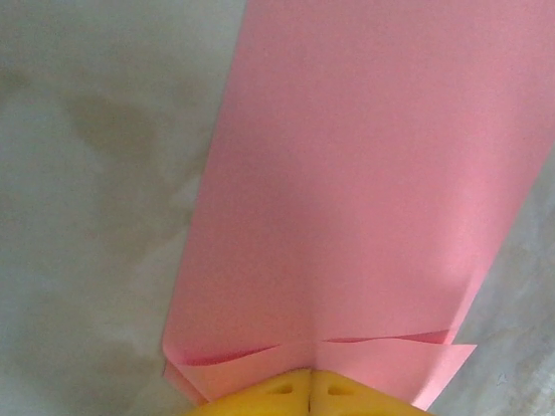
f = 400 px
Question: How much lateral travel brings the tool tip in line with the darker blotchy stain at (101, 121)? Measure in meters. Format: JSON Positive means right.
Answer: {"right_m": -0.025}

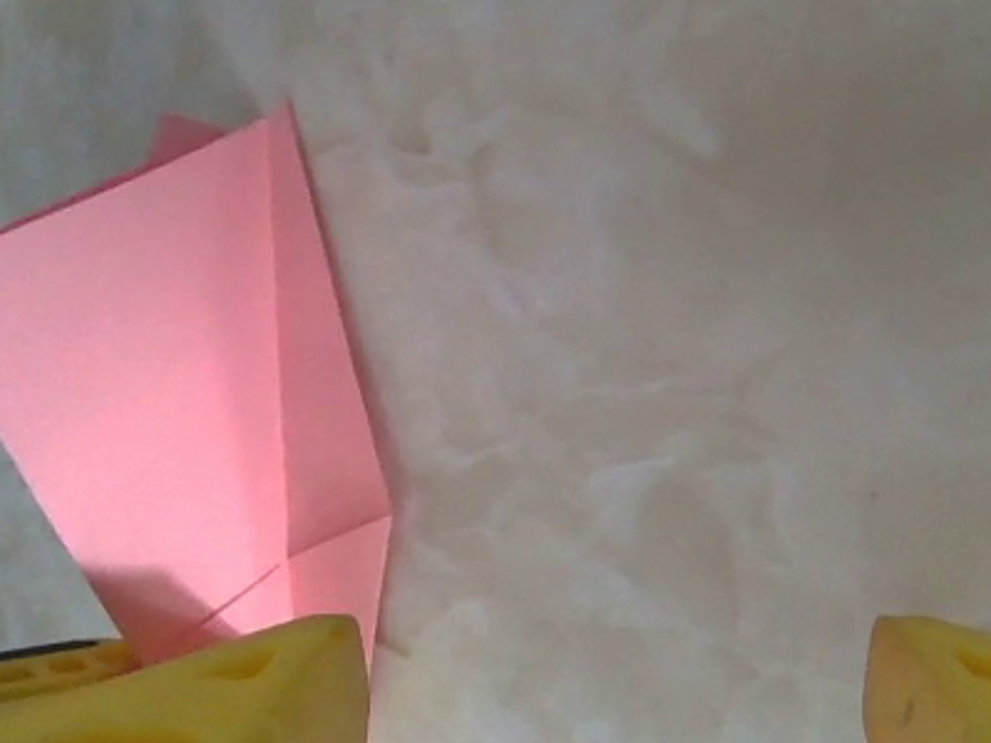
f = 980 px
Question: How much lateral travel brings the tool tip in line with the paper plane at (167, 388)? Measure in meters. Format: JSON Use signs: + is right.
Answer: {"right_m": -0.102}

